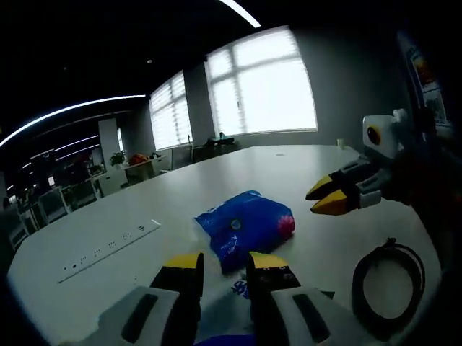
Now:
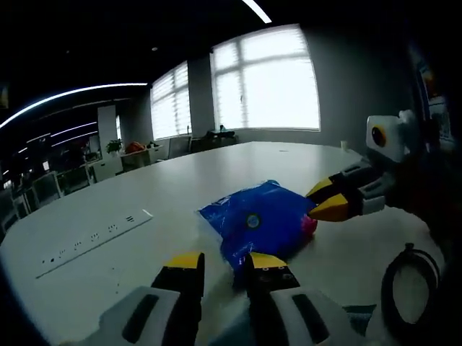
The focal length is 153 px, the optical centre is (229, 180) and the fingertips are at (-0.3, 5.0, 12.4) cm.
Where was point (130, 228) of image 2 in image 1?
[141, 235]
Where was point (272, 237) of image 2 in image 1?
[253, 237]
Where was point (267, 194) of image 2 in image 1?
[247, 203]
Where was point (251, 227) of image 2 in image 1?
[235, 229]
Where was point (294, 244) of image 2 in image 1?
[274, 240]
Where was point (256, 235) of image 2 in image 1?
[240, 235]
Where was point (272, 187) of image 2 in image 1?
[251, 196]
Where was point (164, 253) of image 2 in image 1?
[170, 255]
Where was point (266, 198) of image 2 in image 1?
[245, 206]
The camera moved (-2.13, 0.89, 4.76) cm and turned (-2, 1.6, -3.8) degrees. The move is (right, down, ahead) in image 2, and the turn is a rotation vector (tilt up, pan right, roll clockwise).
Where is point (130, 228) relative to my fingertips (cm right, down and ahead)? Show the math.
In image 1: (141, 235)
Lens distortion: too large to triangulate
Estimated depth ≈ 23.2 cm
Right of the camera ≈ -18.6 cm
Down from the camera ≈ 8.8 cm
Offset = (right, down, depth) - fingertips = (-18.6, 8.8, 23.2) - (-0.3, 5.0, 12.4) = (-18.3, 3.8, 10.8) cm
Would closing now pinch that exact spot? no
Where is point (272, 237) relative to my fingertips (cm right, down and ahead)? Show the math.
In image 1: (253, 237)
Lens distortion: small
Without the rotation = (253, 237) rotated by (2, -1.6, 3.8) degrees = (245, 232)
Parallax in x = 245 - 272 = -27 px
Pixels from centre = 245 - 229 = 16 px
Depth = (focal length * move right - pixels from centre * move ahead) / parallax = (153 * (-2.13) - 16 * 4.76) / (-27) = (-325.89 - 76.16) / (-27) = -402.05 / (-27) = 14.9 cm
Right of the camera ≈ 4.5 cm
Down from the camera ≈ 6.0 cm
Offset = (right, down, depth) - fingertips = (4.5, 6.0, 14.9) - (-0.3, 5.0, 12.4) = (4.8, 1.0, 2.5) cm
Would closing now pinch that exact spot? no
